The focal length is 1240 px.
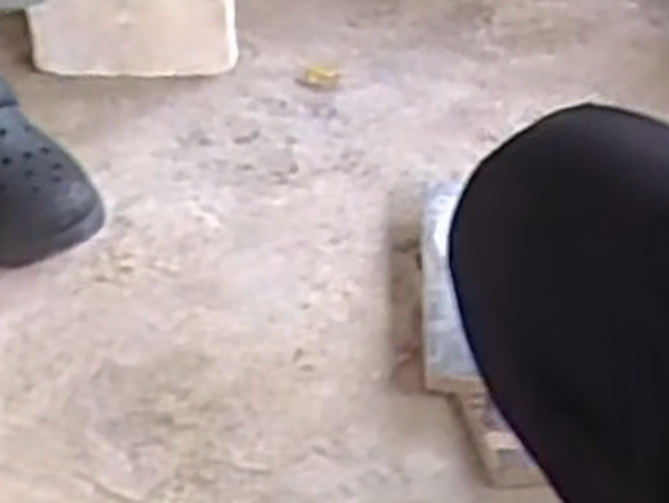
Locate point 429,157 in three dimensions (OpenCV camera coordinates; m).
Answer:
(0.091, -0.090, 1.196)

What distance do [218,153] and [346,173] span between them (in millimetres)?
121

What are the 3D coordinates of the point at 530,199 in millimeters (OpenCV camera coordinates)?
(78, -21, 495)

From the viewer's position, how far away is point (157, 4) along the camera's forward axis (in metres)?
1.183

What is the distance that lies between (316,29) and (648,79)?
38.5 centimetres

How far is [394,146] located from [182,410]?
0.400m

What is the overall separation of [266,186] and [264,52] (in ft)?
0.780

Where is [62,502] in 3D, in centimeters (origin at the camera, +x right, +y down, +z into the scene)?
(-18.1, 16.6, 84.2)

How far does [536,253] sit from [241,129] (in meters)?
0.742

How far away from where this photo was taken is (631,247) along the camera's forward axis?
46.1 centimetres

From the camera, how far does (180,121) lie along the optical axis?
1200 mm

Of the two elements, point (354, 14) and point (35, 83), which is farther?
point (354, 14)

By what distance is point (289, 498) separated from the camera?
0.852 metres

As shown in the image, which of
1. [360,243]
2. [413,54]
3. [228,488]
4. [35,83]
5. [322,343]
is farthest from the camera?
[413,54]

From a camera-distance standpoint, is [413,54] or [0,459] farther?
[413,54]

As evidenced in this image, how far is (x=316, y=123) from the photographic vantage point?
1.234 meters

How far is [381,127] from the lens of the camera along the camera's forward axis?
1226mm

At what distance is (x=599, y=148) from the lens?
473 mm

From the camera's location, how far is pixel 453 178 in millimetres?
1143

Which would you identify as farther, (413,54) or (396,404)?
(413,54)

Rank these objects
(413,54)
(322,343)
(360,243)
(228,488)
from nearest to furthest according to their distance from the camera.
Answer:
(228,488) → (322,343) → (360,243) → (413,54)

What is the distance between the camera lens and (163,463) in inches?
34.10

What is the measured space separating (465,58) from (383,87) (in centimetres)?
13.3
